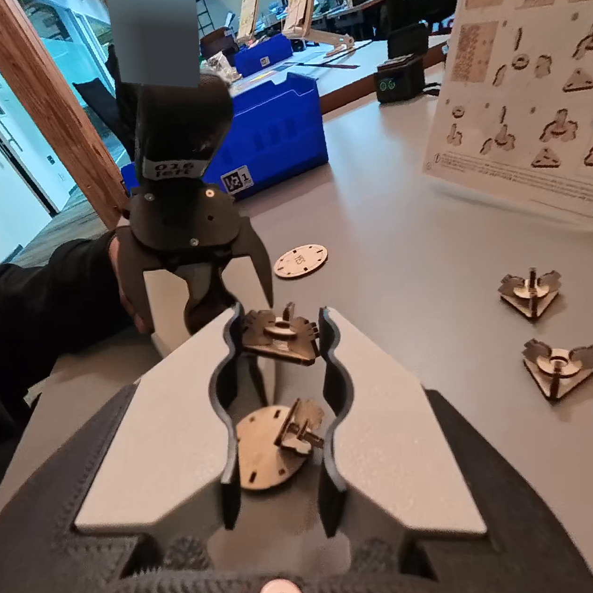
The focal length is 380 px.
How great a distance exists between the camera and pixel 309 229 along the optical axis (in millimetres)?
420

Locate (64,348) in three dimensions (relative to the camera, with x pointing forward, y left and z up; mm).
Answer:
(379, 241, -58)

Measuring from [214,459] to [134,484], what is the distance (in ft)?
0.049

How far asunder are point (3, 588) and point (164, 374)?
0.169ft

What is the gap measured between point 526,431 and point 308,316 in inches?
6.46

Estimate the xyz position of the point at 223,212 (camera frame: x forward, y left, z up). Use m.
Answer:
(0.266, 0.051, 0.054)

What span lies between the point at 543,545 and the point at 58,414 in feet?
1.124

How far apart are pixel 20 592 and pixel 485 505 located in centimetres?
7.5

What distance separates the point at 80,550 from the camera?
0.053 m

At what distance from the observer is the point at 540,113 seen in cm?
29.2

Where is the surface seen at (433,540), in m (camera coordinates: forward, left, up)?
(0.058, -0.022, -0.041)

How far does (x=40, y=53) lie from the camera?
5.496 ft

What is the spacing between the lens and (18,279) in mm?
384

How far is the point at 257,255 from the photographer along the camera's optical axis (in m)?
0.264

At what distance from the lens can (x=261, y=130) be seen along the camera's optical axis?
0.525 meters

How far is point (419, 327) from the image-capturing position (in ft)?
0.808

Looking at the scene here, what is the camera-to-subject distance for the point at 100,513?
2.33 inches
